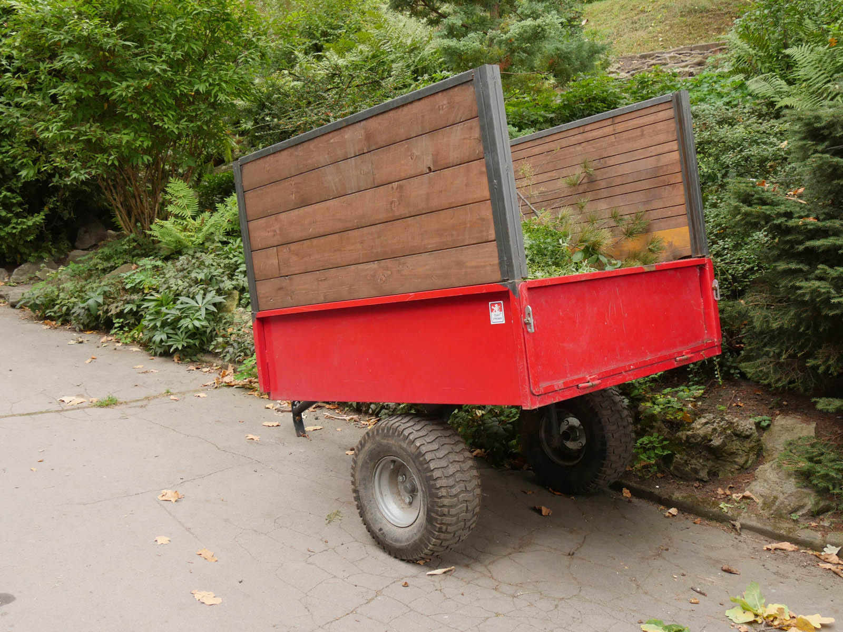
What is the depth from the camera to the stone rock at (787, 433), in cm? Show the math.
Edge pixels: (763, 451), (815, 423)
True span across the view ≈ 38.2 cm
Span in pixels = √((815 − 763)² + (451 − 423)²) = 59 px
Focal length ≈ 630 px
Depth = focal length × true span / span in pixels = 630 × 38.2 / 59 = 407.9 cm
